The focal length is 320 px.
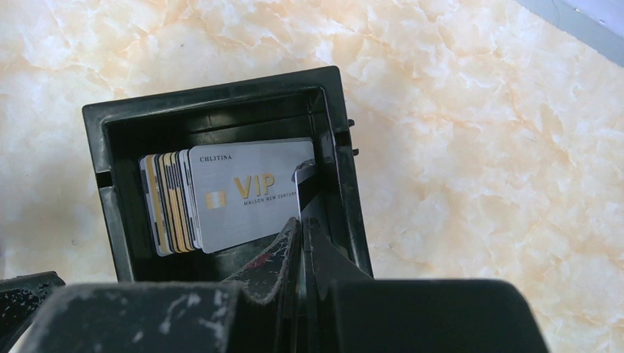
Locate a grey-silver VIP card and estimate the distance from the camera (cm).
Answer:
[246,191], 17.4 cm

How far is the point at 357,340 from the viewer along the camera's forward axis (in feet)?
0.103

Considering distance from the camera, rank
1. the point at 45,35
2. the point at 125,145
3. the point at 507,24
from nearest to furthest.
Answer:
the point at 125,145 < the point at 45,35 < the point at 507,24

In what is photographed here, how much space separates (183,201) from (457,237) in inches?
7.67

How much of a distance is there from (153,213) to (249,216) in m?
0.049

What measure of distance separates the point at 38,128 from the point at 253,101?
172 mm

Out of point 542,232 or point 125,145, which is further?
point 542,232

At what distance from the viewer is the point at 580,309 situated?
0.251 metres

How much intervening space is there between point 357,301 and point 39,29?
0.925ft

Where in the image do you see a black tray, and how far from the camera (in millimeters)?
(221, 110), 157 millimeters

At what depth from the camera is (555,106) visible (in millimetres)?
240

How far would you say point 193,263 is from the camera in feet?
0.645

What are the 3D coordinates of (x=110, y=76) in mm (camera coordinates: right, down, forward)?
(-138, -70, 216)

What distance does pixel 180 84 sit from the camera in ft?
0.721

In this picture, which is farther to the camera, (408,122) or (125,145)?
(408,122)

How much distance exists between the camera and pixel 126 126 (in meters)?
0.149

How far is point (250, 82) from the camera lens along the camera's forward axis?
0.148 m

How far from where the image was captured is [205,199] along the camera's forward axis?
0.538 feet

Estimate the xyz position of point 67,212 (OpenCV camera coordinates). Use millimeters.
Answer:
(-171, 23, 219)
